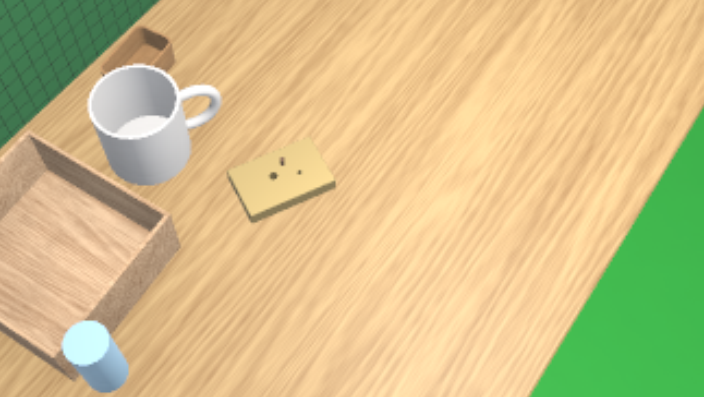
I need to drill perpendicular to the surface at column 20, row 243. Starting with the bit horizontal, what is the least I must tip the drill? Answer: 90°.
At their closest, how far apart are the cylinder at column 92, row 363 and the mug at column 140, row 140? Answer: 16.0 cm.
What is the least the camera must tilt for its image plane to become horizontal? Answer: 30°.
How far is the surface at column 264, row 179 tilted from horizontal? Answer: 3°.
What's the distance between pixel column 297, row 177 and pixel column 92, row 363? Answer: 24.9 cm.
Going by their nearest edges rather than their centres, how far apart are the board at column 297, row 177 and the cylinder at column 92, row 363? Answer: 16.0 cm.
